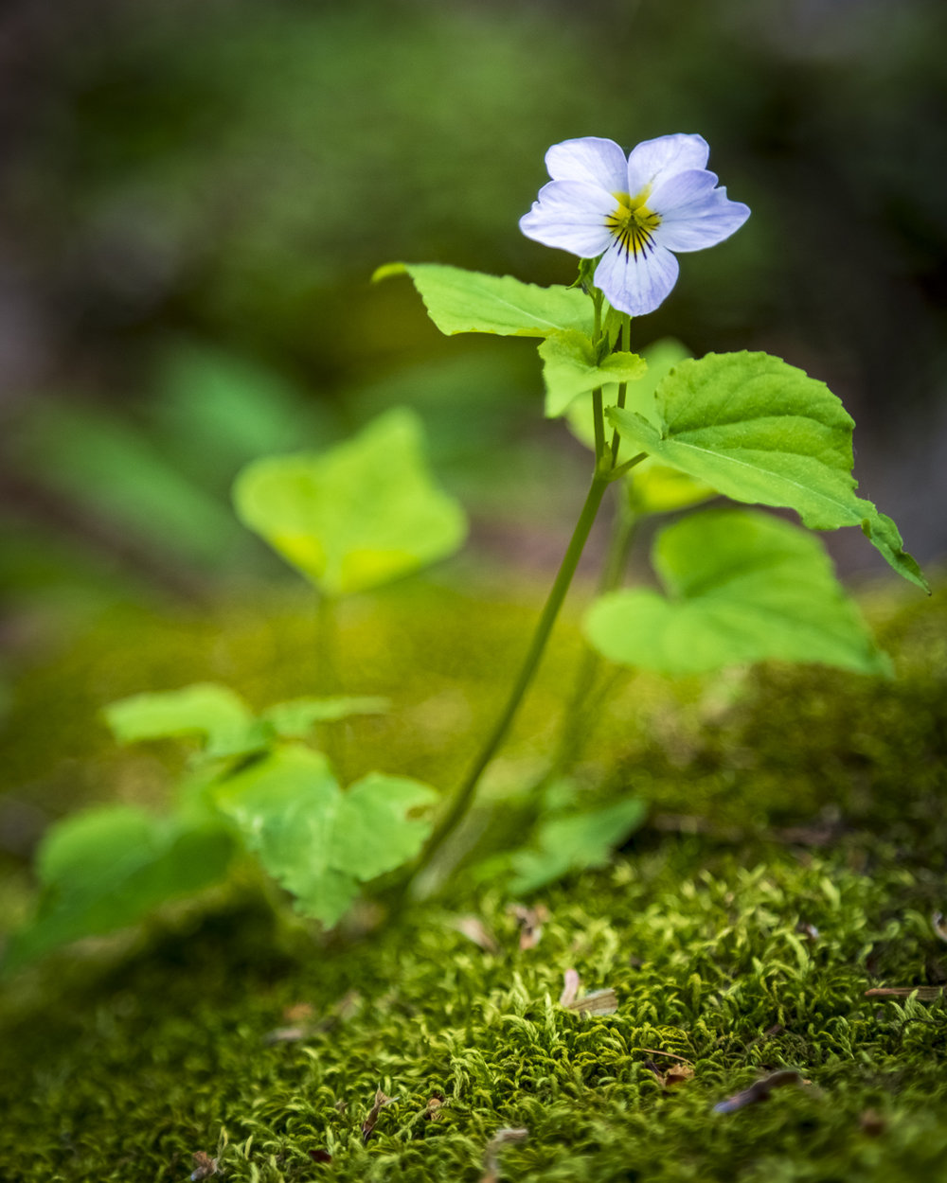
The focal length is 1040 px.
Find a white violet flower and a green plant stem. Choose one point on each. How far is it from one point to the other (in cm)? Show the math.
White violet flower: at (631, 213), depth ≈ 10.2 cm
Green plant stem: at (522, 677), depth ≈ 12.2 cm
Gap across the image ≈ 4.8 cm
Depth gap = 12.2 − 10.2 = 2.0 cm
Straight-line distance = √(gap across the image² + depth gap²) = √(4.8² + 2.0²) = 5.2 cm
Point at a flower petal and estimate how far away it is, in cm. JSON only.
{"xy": [696, 213], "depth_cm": 10.1}
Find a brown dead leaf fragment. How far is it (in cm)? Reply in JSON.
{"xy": [759, 1091], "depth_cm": 9.3}
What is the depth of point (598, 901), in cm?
13.4
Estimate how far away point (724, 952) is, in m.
0.115
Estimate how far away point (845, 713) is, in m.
0.156
